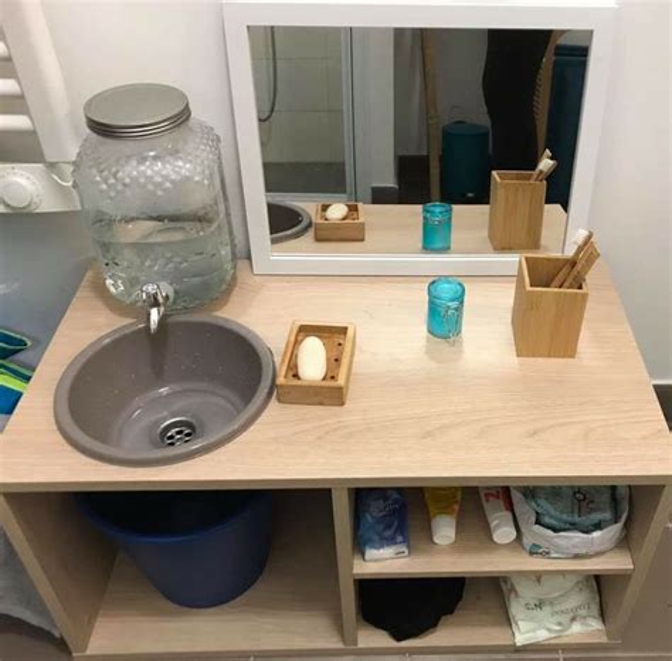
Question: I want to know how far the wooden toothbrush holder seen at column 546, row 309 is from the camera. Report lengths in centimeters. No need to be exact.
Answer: about 128 cm

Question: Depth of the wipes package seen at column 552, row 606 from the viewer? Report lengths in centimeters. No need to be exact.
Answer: about 144 cm

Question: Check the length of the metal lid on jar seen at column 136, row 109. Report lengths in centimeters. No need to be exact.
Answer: about 12 cm

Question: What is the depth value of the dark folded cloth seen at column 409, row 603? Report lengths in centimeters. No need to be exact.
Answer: about 145 cm

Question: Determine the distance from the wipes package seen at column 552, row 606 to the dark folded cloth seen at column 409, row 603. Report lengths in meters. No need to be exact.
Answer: about 0.19 m

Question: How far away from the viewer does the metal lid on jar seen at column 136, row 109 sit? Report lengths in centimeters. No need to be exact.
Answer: about 128 cm

